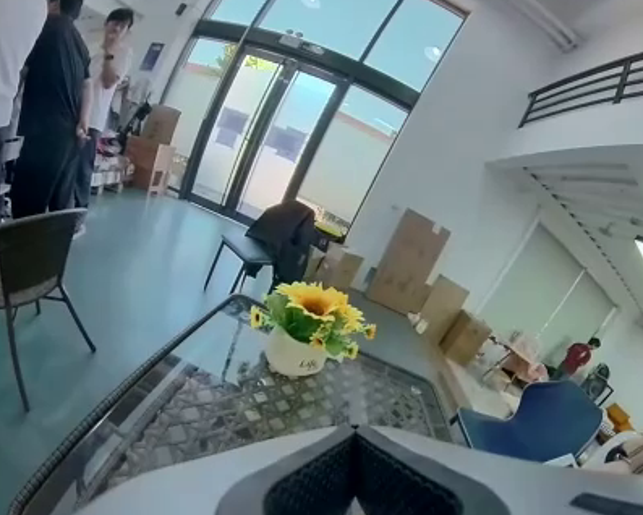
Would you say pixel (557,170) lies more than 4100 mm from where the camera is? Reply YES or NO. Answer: NO.
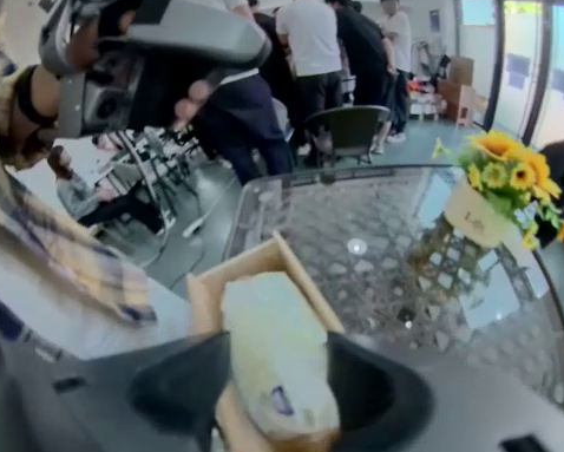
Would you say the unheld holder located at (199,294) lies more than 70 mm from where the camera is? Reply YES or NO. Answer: YES.
